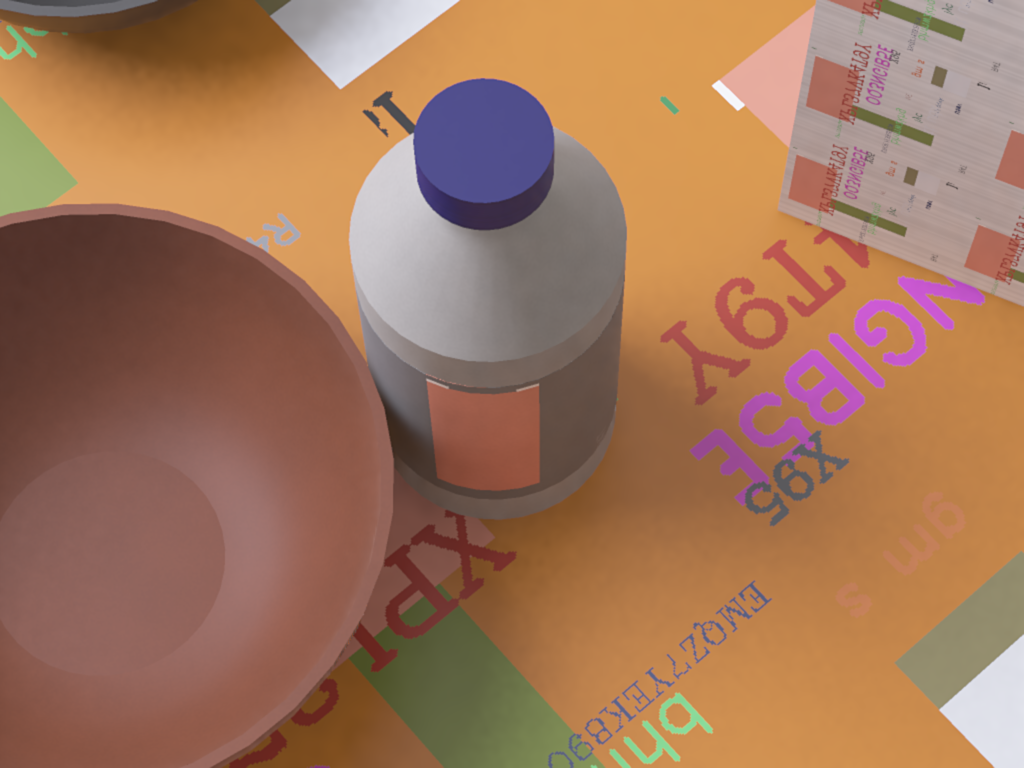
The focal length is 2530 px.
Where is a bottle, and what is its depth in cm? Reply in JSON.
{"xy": [491, 302], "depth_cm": 55.7}
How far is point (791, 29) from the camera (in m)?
0.717
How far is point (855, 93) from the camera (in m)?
0.623
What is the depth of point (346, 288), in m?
0.687
